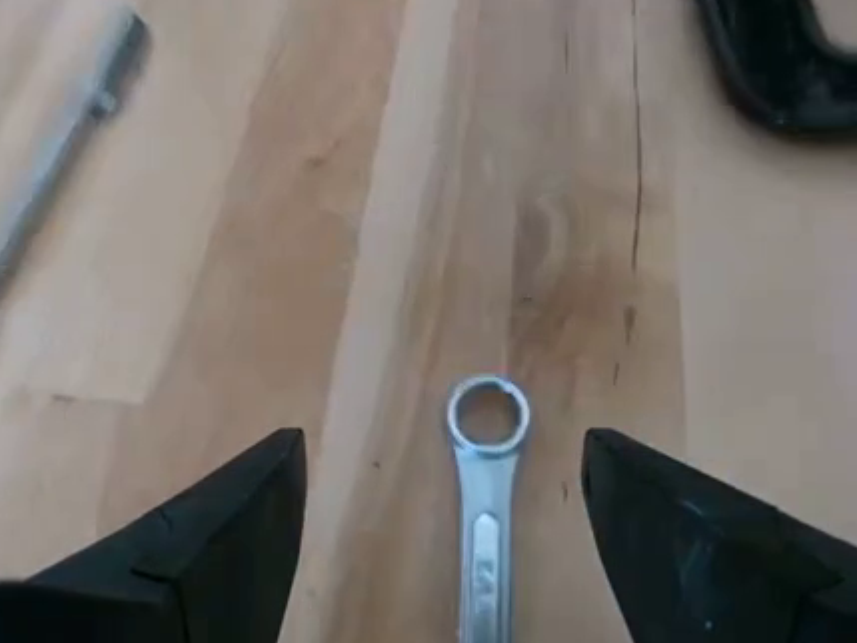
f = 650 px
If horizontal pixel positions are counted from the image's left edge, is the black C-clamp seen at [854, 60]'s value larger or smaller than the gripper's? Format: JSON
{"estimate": "larger"}
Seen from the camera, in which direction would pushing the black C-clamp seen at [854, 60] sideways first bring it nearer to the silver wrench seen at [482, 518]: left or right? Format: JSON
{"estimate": "left"}
